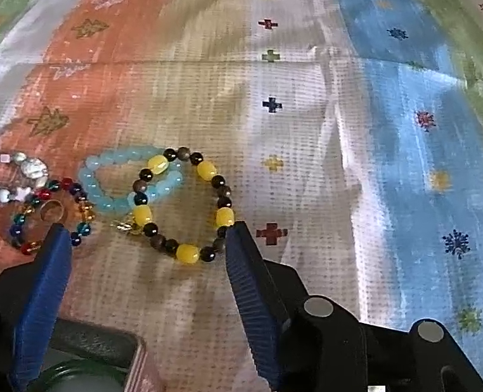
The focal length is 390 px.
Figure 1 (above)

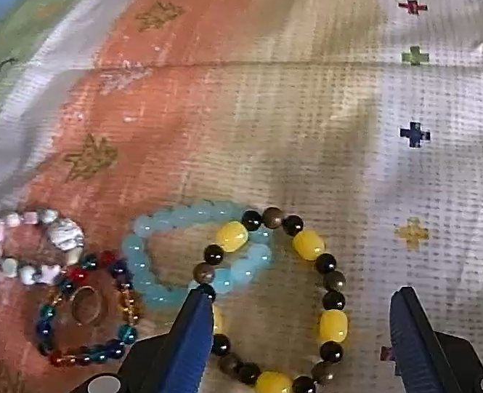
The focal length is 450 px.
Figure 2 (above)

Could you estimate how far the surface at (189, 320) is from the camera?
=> 4.2 in
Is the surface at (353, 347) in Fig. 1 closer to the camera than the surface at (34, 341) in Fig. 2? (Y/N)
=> Y
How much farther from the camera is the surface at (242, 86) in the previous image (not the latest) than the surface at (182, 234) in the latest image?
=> 3.9 in
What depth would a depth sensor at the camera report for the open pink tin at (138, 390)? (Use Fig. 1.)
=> 5.6 in
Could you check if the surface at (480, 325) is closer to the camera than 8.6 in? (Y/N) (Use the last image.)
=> Y
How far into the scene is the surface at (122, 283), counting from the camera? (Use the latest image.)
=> 8.5 in
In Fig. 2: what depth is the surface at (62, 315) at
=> 8.5 in
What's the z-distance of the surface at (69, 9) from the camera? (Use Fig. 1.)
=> 15.5 in
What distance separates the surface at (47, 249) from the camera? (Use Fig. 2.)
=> 9.5 in
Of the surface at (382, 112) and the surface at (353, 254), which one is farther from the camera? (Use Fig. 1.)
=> The surface at (382, 112)
